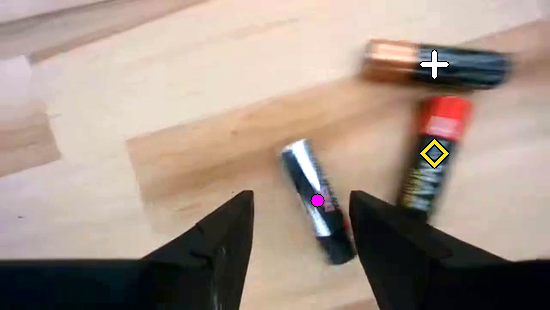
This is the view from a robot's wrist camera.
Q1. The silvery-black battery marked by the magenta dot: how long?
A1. My estimate is 5.5 cm.

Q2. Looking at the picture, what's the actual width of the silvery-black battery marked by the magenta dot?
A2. I'd estimate 1.3 cm.

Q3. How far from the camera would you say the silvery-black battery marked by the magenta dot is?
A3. Estimated at 11.1 cm.

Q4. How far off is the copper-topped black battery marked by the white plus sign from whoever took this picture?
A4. 9.9 cm, roughly.

